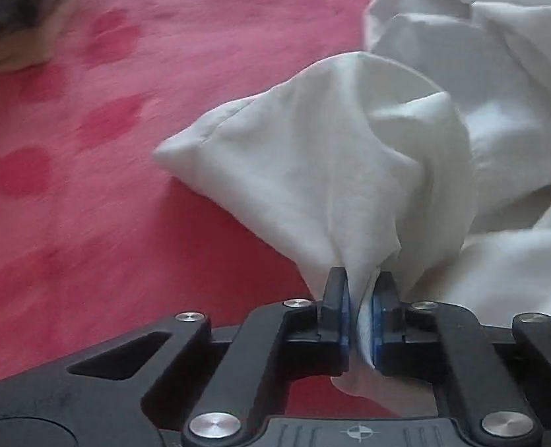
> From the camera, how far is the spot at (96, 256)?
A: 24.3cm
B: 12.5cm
A
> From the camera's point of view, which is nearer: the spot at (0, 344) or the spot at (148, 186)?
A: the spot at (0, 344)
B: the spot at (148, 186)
A
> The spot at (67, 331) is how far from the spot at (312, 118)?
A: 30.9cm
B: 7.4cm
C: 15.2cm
C
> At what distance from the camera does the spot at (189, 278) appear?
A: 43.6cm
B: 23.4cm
B
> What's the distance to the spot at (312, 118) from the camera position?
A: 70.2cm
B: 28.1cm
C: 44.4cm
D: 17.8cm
D
